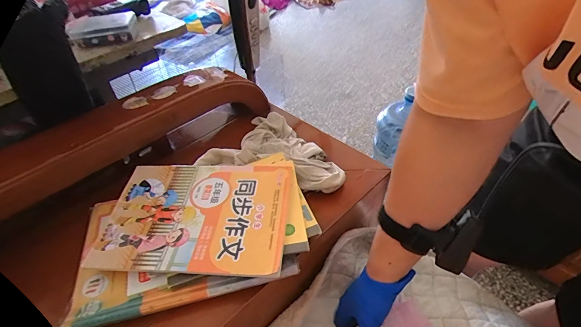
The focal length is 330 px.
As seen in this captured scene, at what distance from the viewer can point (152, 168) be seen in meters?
0.488

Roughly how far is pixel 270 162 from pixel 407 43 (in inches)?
70.29

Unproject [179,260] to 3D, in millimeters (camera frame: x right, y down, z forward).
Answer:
(-128, 111, 379)

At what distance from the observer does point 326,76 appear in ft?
5.845

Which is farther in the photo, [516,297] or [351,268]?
[516,297]

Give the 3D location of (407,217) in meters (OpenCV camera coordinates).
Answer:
(0.123, 0.057, 0.349)

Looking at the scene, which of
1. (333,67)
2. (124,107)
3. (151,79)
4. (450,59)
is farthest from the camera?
(333,67)

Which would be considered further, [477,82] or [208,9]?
[208,9]

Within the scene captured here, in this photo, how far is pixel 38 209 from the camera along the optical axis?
45.0 centimetres

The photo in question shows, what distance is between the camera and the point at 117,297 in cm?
37.6

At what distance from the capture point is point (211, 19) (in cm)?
240.8

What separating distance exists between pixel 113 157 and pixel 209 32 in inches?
76.42

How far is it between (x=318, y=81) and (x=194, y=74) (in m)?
1.267

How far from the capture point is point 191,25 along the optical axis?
90.32 inches

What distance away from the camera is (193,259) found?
0.378 metres

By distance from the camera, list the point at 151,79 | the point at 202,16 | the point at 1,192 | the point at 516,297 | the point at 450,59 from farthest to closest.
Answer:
the point at 202,16 > the point at 151,79 > the point at 516,297 > the point at 1,192 > the point at 450,59

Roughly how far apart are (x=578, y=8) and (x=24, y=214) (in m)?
0.582

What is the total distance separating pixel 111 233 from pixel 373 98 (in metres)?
1.397

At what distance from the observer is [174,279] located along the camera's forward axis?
0.375 metres

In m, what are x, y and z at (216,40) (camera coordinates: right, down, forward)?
(-0.500, -0.829, 2.220)

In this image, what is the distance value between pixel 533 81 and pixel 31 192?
0.537 meters

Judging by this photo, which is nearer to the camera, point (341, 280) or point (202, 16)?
point (341, 280)

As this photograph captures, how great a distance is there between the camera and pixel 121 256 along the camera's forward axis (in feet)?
1.281
